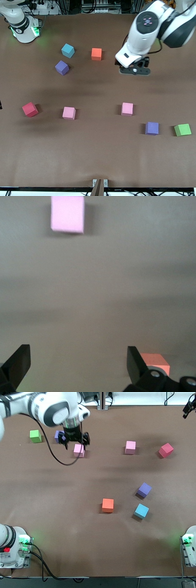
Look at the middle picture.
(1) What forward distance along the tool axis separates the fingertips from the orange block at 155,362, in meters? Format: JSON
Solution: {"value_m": 0.241}
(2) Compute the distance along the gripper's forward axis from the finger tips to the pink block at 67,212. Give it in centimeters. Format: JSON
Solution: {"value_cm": 15.8}
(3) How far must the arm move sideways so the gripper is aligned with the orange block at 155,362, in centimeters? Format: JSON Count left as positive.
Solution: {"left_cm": -17.9}
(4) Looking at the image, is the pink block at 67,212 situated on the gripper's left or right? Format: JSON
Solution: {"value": "left"}
